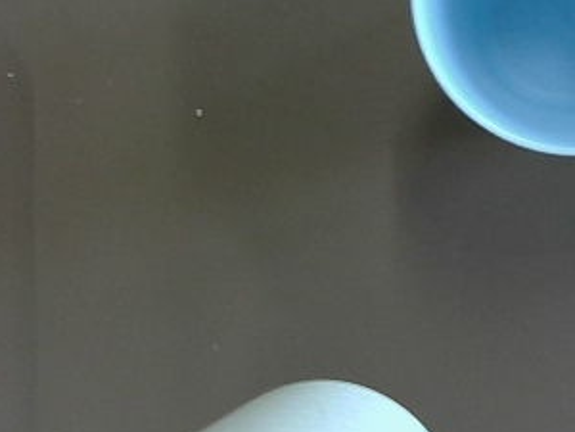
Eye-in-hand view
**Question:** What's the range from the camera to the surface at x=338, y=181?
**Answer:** 300 mm.

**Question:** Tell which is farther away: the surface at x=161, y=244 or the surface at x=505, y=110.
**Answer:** The surface at x=161, y=244.

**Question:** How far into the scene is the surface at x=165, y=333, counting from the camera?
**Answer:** 323 mm.

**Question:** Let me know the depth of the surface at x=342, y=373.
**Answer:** 307 mm.

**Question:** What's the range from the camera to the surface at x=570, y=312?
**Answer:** 283 mm.

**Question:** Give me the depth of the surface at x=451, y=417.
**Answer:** 298 mm.

